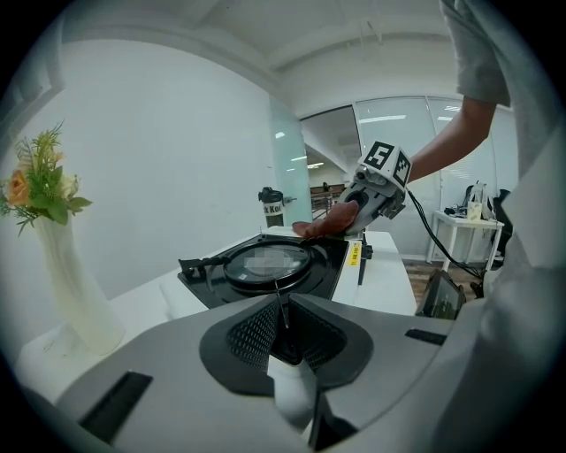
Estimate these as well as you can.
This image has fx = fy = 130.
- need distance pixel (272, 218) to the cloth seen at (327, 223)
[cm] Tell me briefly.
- It's about 33.2 centimeters.
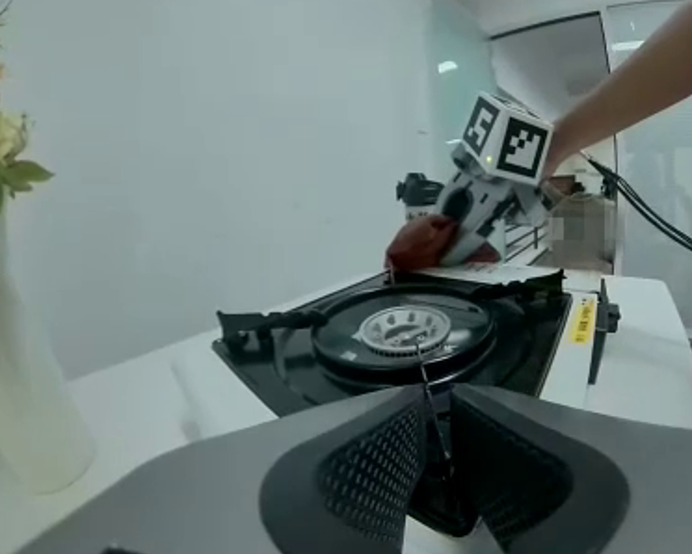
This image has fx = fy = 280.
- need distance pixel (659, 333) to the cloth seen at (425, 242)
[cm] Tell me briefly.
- It's about 29.7 centimeters.
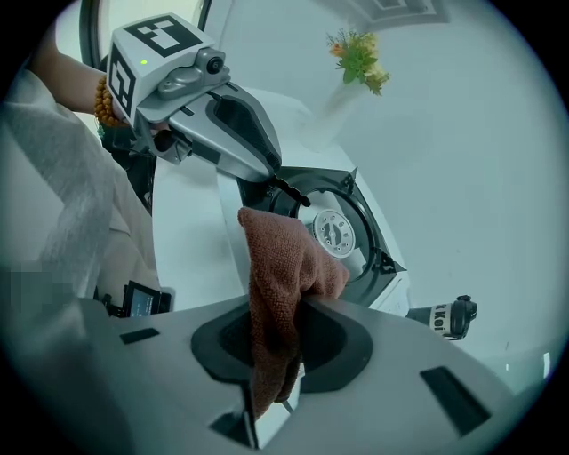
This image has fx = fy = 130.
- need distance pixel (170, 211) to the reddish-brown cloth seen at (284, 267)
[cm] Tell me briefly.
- It's about 20.6 centimeters.
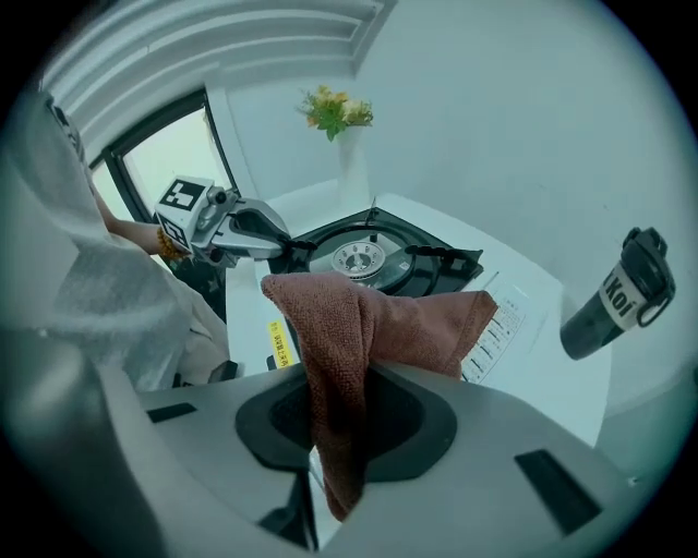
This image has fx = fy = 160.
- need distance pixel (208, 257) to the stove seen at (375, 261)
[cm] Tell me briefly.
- It's about 24.0 centimeters.
